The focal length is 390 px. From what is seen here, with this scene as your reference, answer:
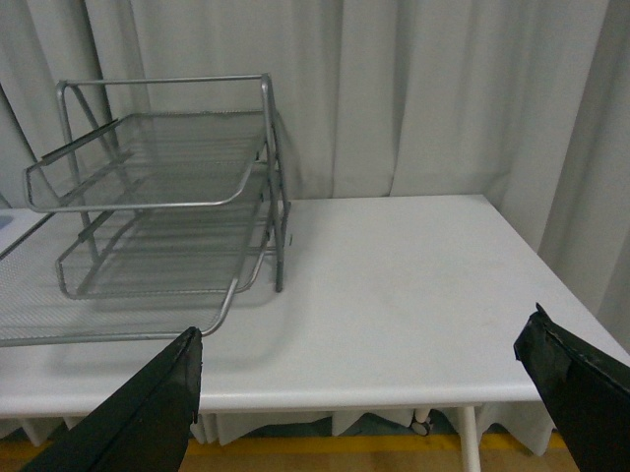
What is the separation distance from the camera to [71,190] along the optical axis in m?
0.471

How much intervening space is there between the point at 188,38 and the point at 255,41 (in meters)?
0.098

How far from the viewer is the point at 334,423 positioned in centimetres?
97.7

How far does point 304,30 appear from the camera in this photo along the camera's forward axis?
1.909 ft

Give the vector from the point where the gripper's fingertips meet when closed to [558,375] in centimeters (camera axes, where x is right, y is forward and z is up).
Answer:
(4.6, -1.5, -0.7)

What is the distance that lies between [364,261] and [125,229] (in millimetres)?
392

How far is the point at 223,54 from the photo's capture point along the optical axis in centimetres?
59.6

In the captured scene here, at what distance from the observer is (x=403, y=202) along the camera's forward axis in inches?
28.60

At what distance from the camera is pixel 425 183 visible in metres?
0.723

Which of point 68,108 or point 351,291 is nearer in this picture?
point 351,291

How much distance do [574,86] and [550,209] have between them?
8.21 inches

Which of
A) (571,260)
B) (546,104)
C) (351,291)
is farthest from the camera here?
(571,260)

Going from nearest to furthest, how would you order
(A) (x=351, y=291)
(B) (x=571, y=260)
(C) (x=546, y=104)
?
(A) (x=351, y=291)
(C) (x=546, y=104)
(B) (x=571, y=260)

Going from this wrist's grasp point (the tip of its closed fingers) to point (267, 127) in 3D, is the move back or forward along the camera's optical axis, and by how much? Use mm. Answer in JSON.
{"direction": "forward", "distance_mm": 319}

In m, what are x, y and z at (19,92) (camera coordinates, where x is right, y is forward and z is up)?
(-0.473, 0.620, 0.237)

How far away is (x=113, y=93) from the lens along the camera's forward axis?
624 millimetres

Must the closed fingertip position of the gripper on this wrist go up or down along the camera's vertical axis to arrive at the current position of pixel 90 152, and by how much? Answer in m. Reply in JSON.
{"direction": "up", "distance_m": 0.148}

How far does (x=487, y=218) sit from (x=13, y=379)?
2.296 feet

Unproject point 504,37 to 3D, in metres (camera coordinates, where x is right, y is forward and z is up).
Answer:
(0.285, 0.585, 0.306)

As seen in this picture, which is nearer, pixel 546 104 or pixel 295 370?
pixel 295 370

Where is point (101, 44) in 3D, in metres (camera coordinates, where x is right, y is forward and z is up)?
(-0.319, 0.581, 0.294)

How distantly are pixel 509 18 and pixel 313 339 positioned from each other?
0.539m

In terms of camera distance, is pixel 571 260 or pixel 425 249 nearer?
pixel 425 249

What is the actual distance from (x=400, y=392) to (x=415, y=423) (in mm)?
733

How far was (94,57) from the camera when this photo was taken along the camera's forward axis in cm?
60.5

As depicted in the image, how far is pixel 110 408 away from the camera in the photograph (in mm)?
71

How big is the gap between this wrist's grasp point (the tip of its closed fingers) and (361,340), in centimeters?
35.8
